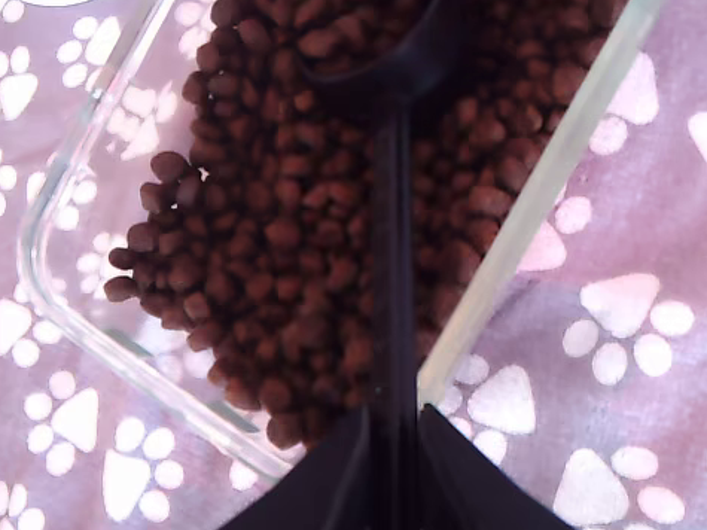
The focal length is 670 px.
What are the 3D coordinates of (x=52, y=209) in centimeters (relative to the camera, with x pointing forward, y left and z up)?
(18.2, 7.9, 1.5)

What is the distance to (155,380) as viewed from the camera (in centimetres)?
16.3

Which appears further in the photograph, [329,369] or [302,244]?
[302,244]

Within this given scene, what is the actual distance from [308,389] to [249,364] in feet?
0.07

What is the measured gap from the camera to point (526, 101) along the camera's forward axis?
0.16 meters

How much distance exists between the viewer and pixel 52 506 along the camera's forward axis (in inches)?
9.33

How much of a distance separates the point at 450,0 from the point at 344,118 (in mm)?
39

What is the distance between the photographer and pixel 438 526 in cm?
10.4

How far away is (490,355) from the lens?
19.4cm

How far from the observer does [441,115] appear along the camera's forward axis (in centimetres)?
17.3

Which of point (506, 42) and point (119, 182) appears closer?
point (506, 42)

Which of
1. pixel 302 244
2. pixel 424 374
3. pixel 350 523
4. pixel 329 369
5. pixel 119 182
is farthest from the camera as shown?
pixel 119 182

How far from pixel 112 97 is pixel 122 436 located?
0.378 feet

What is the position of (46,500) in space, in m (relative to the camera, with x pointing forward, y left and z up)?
(0.238, 0.106, -0.082)

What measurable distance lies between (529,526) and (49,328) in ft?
0.70

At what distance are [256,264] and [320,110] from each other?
0.05 m

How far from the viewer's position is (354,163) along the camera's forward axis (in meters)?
0.18

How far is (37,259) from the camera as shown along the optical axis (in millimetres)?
180

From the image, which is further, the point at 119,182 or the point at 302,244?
the point at 119,182

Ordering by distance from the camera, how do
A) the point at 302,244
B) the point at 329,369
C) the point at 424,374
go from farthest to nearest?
the point at 302,244, the point at 329,369, the point at 424,374

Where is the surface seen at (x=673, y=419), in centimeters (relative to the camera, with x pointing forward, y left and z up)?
(17.5, -8.5, -4.1)

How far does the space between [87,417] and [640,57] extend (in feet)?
0.70

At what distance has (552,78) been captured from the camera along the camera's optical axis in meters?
0.16
